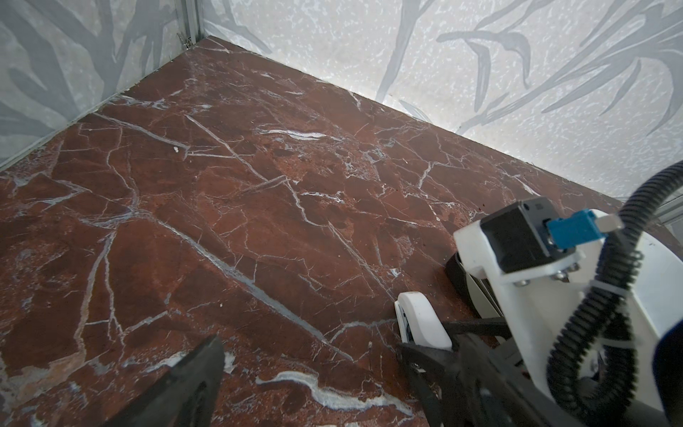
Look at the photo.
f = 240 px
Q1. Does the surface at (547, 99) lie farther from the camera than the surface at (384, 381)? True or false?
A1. True.

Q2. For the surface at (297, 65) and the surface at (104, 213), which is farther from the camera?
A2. The surface at (297, 65) lies farther out.

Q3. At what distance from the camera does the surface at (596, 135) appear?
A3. I'd say 535 millimetres.

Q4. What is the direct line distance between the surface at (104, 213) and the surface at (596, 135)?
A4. approx 860 millimetres

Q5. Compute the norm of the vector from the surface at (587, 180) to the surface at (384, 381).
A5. ~748 millimetres

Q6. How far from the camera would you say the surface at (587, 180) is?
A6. I'd say 609 millimetres.

